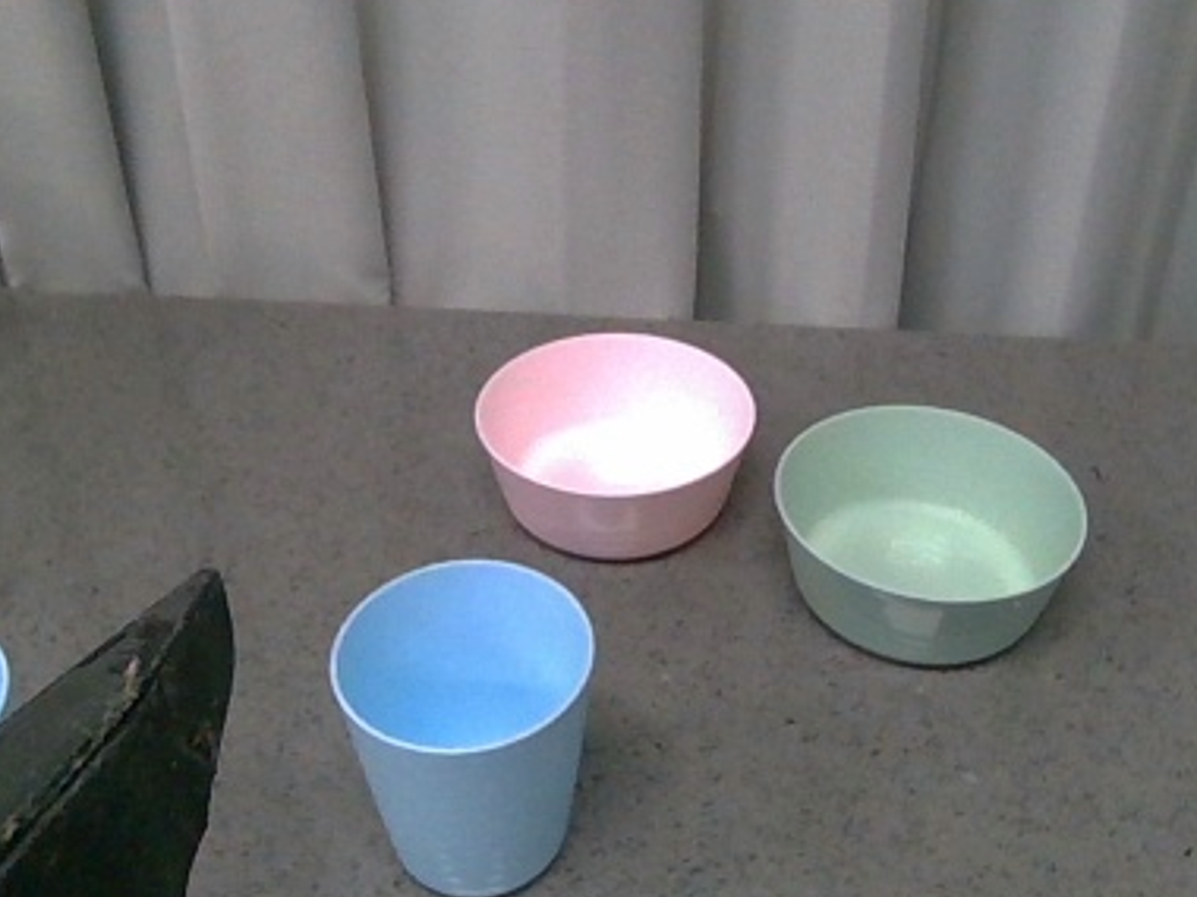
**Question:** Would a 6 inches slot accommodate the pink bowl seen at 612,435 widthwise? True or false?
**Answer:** True

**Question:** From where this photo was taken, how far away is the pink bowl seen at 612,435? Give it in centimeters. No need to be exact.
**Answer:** Somewhere near 59 centimeters.

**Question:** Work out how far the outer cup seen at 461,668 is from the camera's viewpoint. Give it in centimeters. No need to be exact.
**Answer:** 41 centimeters, roughly.

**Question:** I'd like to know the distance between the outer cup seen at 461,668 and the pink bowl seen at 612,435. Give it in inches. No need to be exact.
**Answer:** 8 inches

